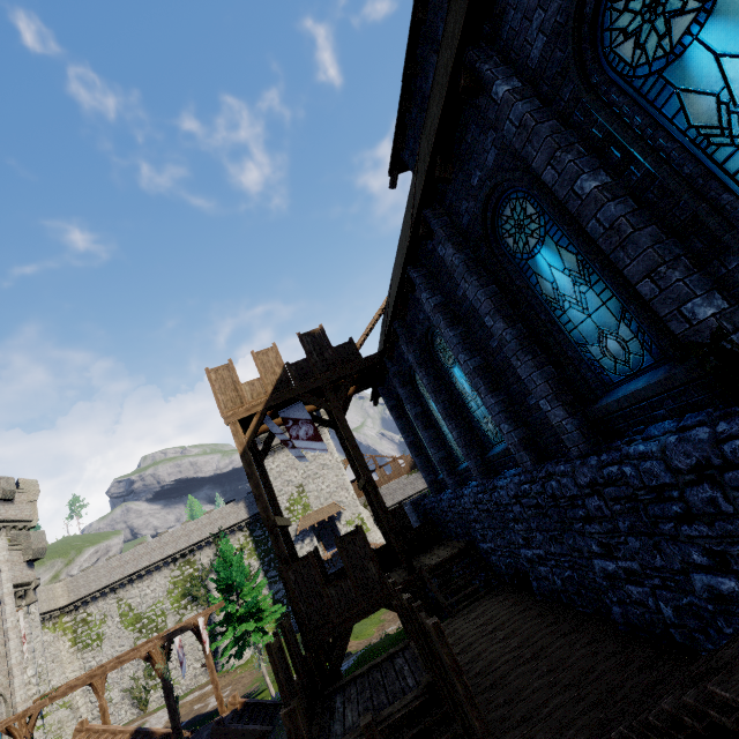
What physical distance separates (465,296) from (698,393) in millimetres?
4911

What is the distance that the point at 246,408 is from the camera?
14398 millimetres

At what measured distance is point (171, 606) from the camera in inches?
1673

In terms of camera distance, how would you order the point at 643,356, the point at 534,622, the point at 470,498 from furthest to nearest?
the point at 470,498, the point at 534,622, the point at 643,356

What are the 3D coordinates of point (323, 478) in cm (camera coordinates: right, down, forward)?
(-572, 1368, 4631)

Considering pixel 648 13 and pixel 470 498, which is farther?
pixel 470 498

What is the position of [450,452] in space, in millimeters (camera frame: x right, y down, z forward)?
(3016, 3058, 13688)

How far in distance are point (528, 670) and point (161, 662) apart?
1981 centimetres

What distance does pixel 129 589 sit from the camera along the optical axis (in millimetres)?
42844

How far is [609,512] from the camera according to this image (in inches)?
240

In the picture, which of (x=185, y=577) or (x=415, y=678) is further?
(x=185, y=577)

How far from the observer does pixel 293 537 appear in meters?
43.5

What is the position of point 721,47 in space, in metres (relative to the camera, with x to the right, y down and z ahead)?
(3.22, -2.95, 3.39)

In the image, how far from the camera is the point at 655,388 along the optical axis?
5020 mm

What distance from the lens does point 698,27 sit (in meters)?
3.47

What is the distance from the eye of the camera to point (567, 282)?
19.6 ft

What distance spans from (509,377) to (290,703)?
8.24m

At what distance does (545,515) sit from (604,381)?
366 centimetres

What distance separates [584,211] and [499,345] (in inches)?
153

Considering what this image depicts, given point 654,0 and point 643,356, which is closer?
point 654,0

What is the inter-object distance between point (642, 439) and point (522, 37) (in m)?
5.87

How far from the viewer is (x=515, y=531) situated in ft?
31.2

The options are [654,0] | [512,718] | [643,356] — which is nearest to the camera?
[654,0]
